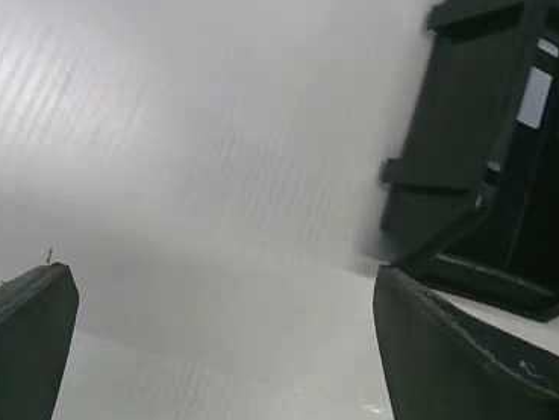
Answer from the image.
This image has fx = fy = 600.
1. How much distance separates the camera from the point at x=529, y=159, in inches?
14.9 inches.
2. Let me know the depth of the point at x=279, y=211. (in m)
0.311 metres.
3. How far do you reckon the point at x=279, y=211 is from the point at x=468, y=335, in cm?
21.6 centimetres.
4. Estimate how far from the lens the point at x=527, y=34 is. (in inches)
10.6 inches.
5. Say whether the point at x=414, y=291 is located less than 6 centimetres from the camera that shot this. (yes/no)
No.
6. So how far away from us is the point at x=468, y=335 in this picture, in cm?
9.8 centimetres.
